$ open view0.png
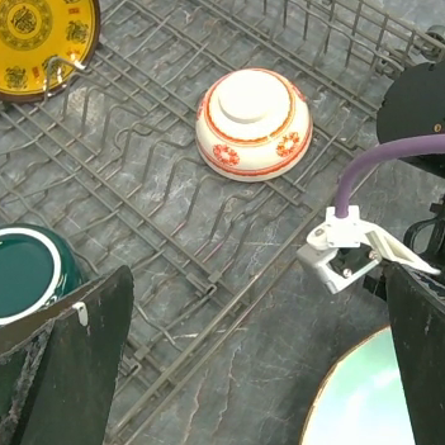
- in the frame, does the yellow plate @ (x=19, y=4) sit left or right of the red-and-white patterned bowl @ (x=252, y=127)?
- Left.
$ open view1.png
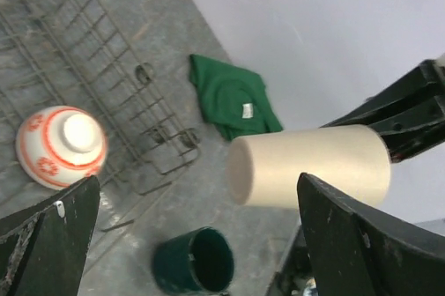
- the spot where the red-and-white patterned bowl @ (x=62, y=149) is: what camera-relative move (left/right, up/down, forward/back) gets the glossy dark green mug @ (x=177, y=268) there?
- 13.2 centimeters to the left / 15.9 centimeters up / 5.1 centimeters back.
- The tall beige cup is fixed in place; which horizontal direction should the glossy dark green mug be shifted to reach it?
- Right.
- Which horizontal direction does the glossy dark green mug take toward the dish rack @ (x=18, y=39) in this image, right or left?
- Left.
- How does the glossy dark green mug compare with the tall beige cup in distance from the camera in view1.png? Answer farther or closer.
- Farther.
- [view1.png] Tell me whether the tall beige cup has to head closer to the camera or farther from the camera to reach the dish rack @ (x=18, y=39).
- Farther.
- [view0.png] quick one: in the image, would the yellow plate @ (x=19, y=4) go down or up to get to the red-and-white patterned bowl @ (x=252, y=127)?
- Down.
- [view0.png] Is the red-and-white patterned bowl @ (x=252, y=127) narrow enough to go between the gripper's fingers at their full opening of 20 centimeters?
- Yep.
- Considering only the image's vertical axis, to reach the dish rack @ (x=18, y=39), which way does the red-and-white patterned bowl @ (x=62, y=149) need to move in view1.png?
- Up.
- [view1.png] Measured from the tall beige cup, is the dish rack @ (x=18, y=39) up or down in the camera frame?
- Up.
